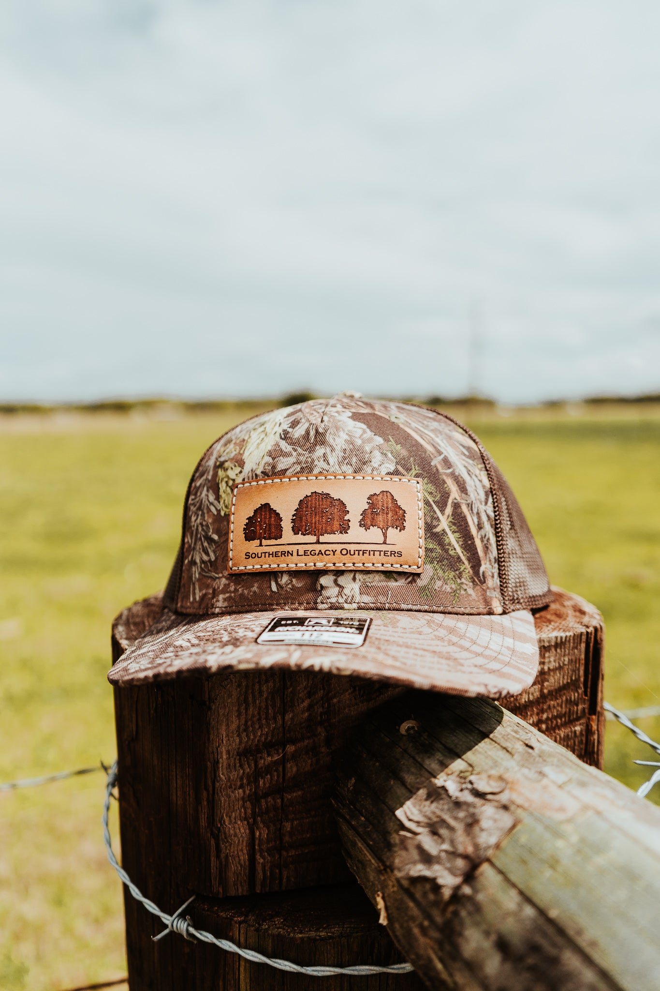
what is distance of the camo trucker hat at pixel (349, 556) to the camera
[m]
0.425 metres.
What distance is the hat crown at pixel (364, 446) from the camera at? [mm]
452 millimetres.
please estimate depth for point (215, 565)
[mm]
449 millimetres.
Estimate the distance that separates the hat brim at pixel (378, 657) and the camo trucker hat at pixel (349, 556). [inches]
3.4 inches.
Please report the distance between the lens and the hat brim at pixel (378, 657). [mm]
346 millimetres.
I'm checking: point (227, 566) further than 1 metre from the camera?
No.
